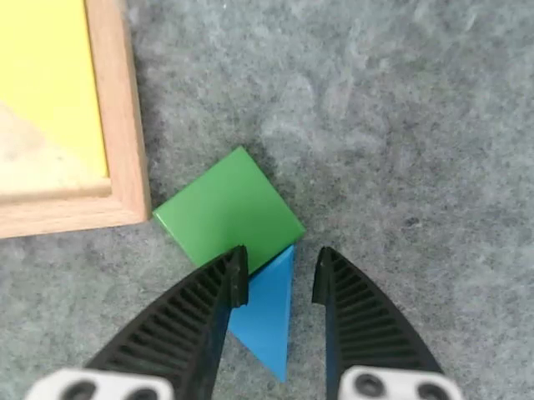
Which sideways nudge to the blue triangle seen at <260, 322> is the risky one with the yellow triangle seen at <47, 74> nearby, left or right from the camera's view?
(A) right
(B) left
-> B
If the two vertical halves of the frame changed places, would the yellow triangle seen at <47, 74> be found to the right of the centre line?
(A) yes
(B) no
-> A
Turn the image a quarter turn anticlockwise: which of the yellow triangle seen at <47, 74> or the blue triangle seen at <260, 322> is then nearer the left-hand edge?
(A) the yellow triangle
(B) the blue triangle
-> A
